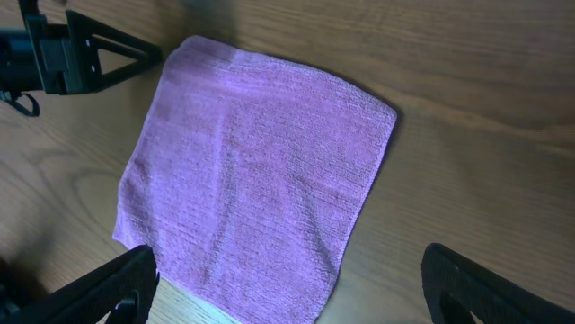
Prompt: What distance along the pointing axis separates the jaws from the purple cloth at (254, 162)? I need it in centimetres. Reply in plain English.
Response: Around 22.9 cm forward.

Prompt: How far left or right of the fingertips is the purple cloth at (254, 162)? I need it in centimetres. Reply in plain English.
Response: Something like 3.6 cm left.

